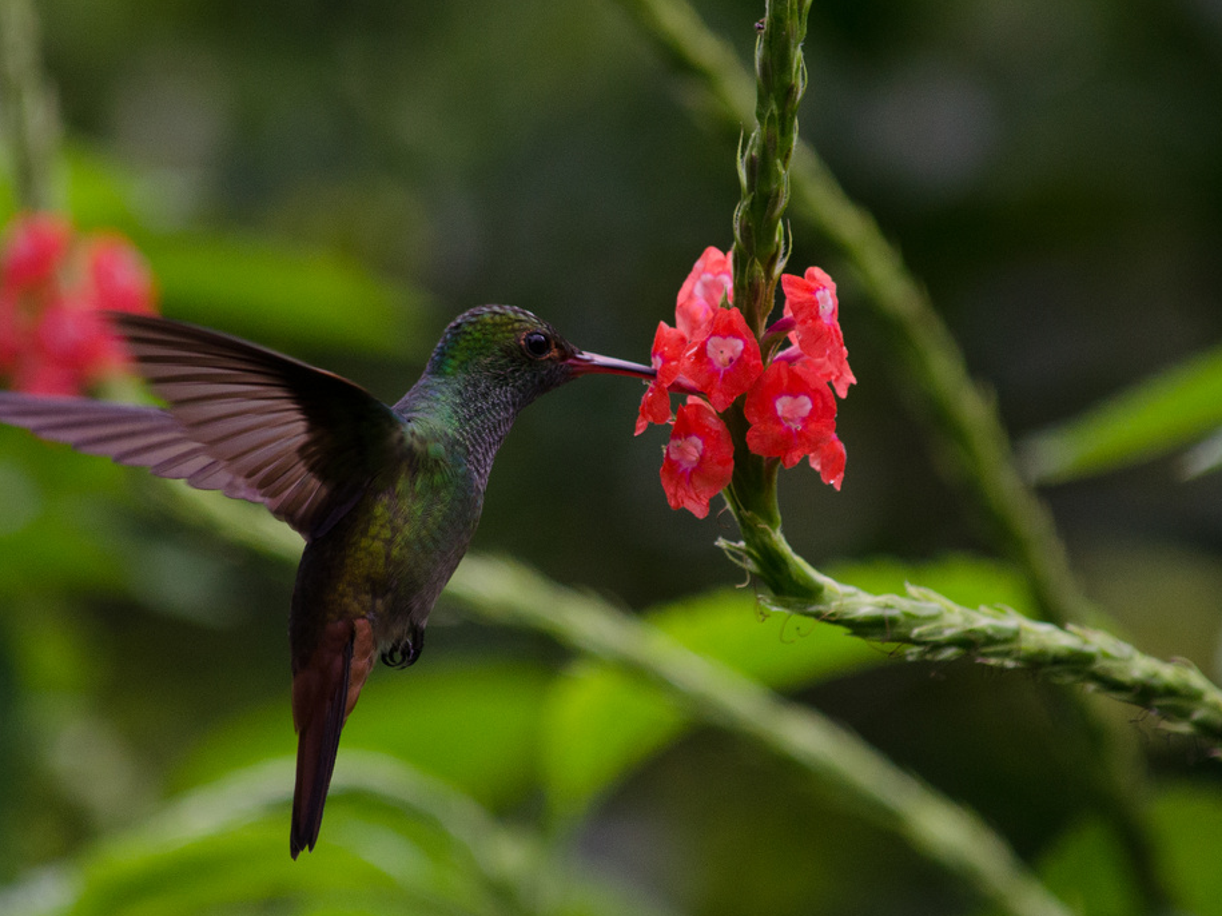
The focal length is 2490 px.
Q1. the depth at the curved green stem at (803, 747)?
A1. Roughly 40.5 cm from the viewpoint.

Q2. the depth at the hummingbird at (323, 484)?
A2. Roughly 35.8 cm from the viewpoint.

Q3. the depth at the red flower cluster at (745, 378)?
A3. Roughly 29.3 cm from the viewpoint.

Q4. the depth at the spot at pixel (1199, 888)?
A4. Roughly 51.0 cm from the viewpoint.

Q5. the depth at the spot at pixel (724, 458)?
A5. Roughly 29.5 cm from the viewpoint.

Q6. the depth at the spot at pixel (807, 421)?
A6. Roughly 29.3 cm from the viewpoint.

